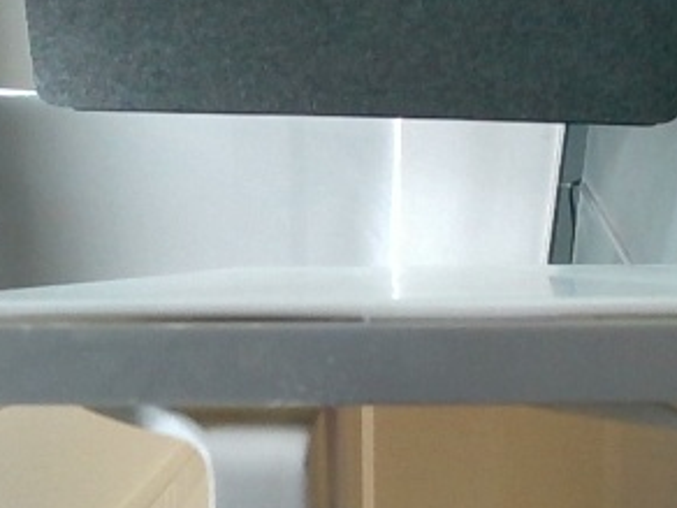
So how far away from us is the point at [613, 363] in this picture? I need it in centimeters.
10.9 cm
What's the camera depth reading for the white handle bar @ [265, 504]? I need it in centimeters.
11.1 cm
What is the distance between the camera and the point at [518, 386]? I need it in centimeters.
11.0 cm
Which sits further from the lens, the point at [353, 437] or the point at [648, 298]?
The point at [353, 437]
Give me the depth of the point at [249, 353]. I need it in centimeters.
11.1 cm
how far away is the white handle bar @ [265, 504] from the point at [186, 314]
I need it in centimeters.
2.5 cm
